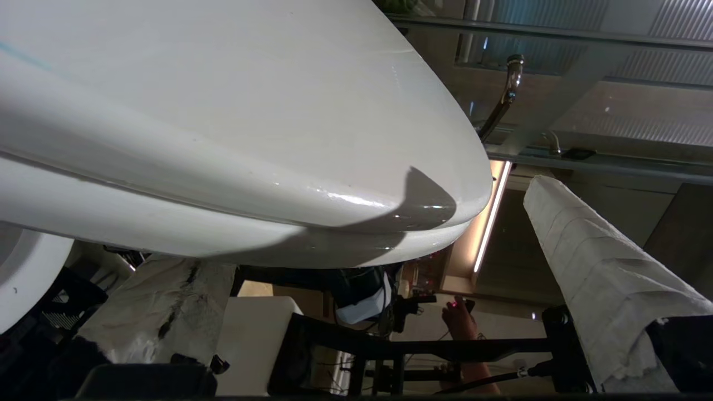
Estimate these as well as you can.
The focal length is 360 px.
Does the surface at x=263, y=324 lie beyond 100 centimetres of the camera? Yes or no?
No
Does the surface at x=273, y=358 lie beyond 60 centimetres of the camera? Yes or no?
No
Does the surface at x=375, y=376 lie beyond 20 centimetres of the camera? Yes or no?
Yes
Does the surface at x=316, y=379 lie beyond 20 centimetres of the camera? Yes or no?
Yes
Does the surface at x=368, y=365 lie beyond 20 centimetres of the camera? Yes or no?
Yes
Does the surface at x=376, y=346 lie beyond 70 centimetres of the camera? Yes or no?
No
